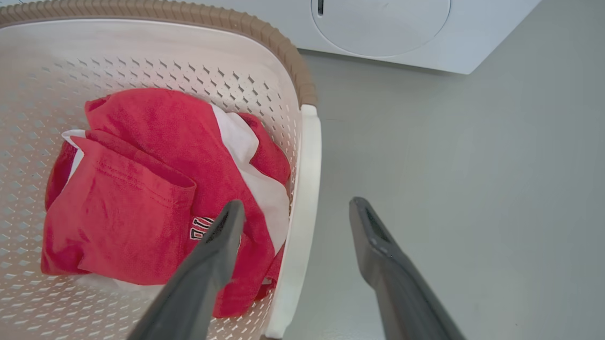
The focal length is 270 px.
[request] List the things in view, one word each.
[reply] Basket, garment, gripper, floor
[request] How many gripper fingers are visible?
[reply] There are two gripper fingers.
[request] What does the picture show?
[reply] A gripper's two dark fingers reach over a pale perforated basket holding red and white fabric, with a grey floor and part of a white object nearby.
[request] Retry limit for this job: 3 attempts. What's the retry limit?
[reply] 3 attempts
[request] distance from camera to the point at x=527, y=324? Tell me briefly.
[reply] From the viewpoint of this photo, the point at x=527, y=324 is 27.4 cm away.
